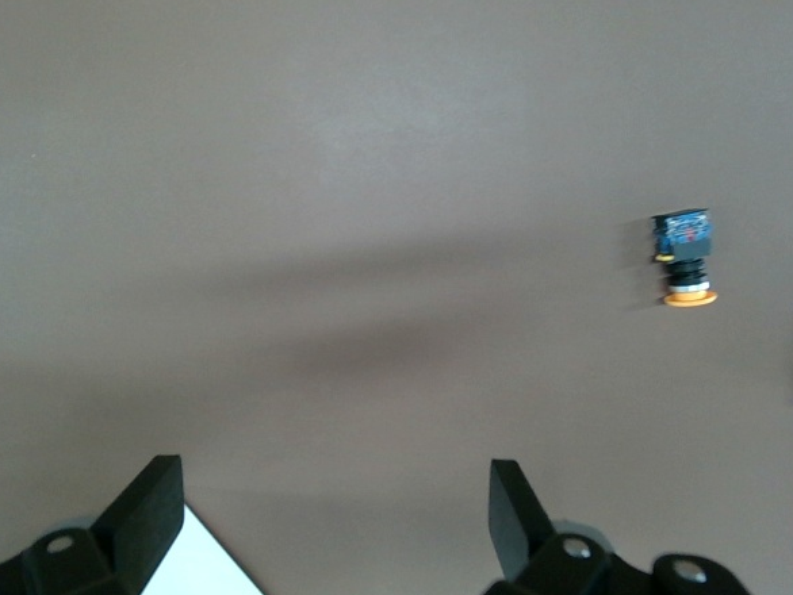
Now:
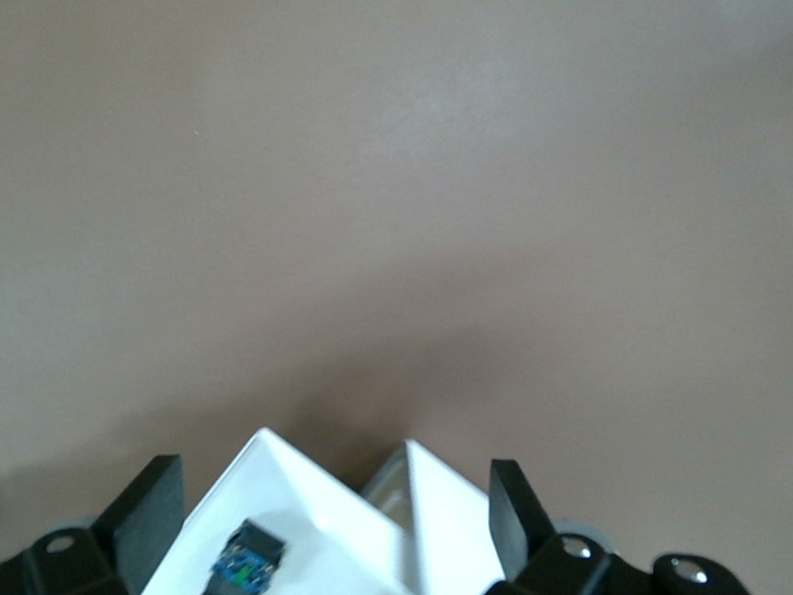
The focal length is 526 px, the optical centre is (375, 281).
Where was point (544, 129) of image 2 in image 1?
[359, 248]
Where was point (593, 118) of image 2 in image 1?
[405, 252]
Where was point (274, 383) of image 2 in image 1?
[56, 406]
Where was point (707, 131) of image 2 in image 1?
[501, 293]
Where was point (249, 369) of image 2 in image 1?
[35, 387]
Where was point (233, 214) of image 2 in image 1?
[51, 240]
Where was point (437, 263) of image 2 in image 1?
[233, 340]
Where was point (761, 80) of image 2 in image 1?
[558, 263]
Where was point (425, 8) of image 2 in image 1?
[276, 106]
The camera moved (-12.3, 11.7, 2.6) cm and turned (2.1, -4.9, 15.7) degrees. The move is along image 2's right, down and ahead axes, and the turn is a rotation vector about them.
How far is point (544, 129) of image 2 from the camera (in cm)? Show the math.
Match in image 1: (359, 248)
Lens distortion: small
Without the rotation = (359, 248) rotated by (-2.1, 4.9, -15.7) degrees = (398, 267)
Shift in x = 398 - 544 = -146 px
Pixels from centre = 398 - 375 = 23 px
Depth = (focal length · move right - pixels from centre · move ahead) / shift = (526 · (-12.3) - 23 · 2.6) / (-146) = (-6469.8 - 59.8) / (-146) = -6529.6 / (-146) = 44.7 cm
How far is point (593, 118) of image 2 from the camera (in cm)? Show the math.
Match in image 1: (405, 252)
Lens distortion: small
Without the rotation = (405, 252) rotated by (-2.1, 4.9, -15.7) degrees = (443, 258)
Shift in x = 443 - 593 = -150 px
Pixels from centre = 443 - 375 = 68 px
Depth = (focal length · move right - pixels from centre · move ahead) / shift = (526 · (-12.3) - 68 · 2.6) / (-150) = (-6469.8 - 176.8) / (-150) = -6646.6 / (-150) = 44.3 cm
